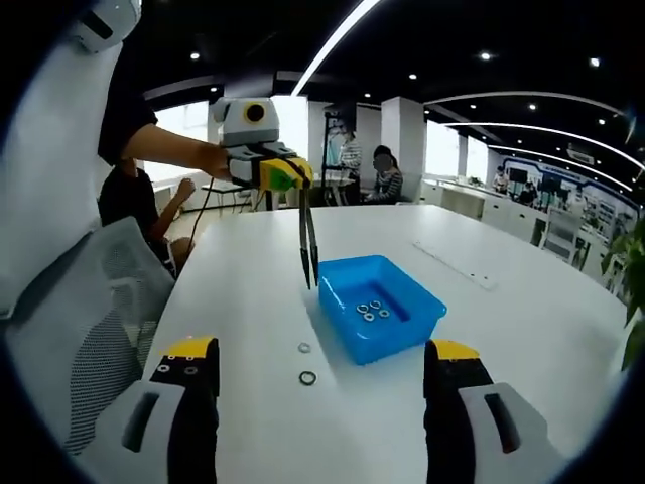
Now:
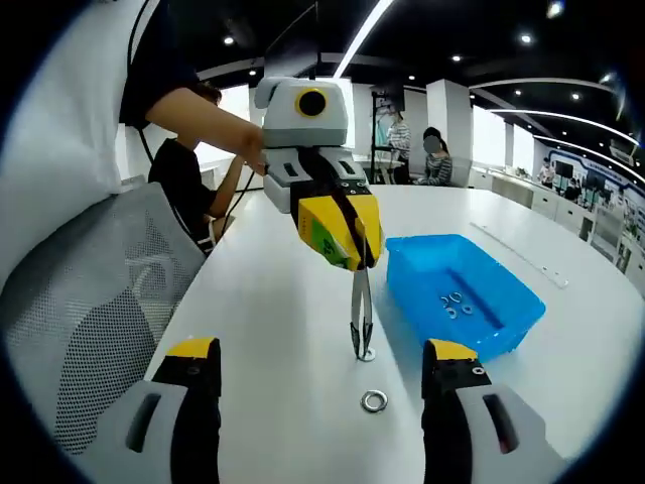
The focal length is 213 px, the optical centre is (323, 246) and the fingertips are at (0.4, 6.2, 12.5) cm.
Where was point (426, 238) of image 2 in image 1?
[350, 260]
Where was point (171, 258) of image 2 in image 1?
[137, 281]
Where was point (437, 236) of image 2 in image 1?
[360, 258]
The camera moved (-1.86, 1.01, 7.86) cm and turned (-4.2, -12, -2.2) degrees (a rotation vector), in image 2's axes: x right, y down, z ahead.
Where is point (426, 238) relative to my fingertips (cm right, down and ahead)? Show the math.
Same point in image 1: (350, 260)
Lens distortion: too large to triangulate
Estimated depth ≈ 24.5 cm
Right of the camera ≈ 12.9 cm
Down from the camera ≈ -1.0 cm
From the fingertips = (right, down, depth) - fingertips = (12.9, -1.0, 24.5) - (0.4, 6.2, 12.5) = (12.5, -7.2, 12.0) cm
Between the fingers? no
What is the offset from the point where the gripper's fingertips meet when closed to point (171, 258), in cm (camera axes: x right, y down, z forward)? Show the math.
Same point in image 1: (137, 281)
Lens distortion: too large to triangulate
Estimated depth ≈ 25.8 cm
Right of the camera ≈ -22.6 cm
Down from the camera ≈ 1.8 cm
From the fingertips = (right, down, depth) - fingertips = (-22.6, 1.8, 25.8) - (0.4, 6.2, 12.5) = (-23.0, -4.4, 13.3) cm
Between the fingers? no
